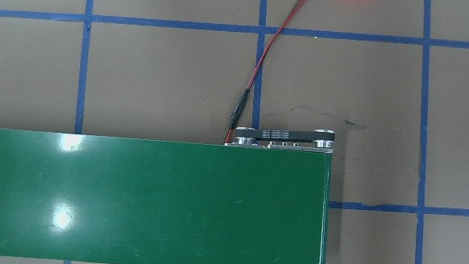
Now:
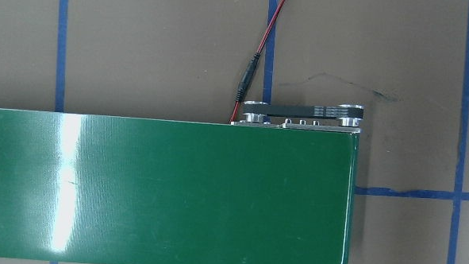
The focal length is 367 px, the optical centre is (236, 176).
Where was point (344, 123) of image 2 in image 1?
[319, 145]
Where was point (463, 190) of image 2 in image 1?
[426, 205]
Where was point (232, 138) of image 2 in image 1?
[225, 156]
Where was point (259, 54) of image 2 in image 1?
[248, 89]
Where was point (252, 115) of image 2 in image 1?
[243, 139]
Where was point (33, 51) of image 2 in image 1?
[58, 85]
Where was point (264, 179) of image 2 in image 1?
[252, 191]
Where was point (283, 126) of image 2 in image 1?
[268, 146]
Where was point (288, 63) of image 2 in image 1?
[273, 96]
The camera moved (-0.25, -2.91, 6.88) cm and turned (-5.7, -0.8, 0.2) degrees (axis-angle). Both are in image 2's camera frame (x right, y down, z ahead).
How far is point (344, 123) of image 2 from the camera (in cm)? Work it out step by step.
In image 1: (319, 145)
Lens distortion: small
Corrected for the turn = (319, 145) rotated by (5.7, 0.8, -0.2) degrees = (325, 107)
Shift in x = 325 - 344 = -19 px
Pixels from centre = 325 - 236 = 89 px
Depth = (focal length × move right - pixels from centre × move ahead) / shift = (367 × (-0.25) - 89 × 6.88) / (-19) = (-91.75 - 612.32) / (-19) = -704.07 / (-19) = 37.1 cm
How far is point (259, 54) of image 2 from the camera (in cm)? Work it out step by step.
In image 1: (248, 89)
Lens distortion: small
Corrected for the turn = (248, 89) rotated by (5.7, 0.8, -0.2) degrees = (253, 49)
Shift in x = 253 - 259 = -6 px, too small to triangulate
Depth ≈ 42.9 cm
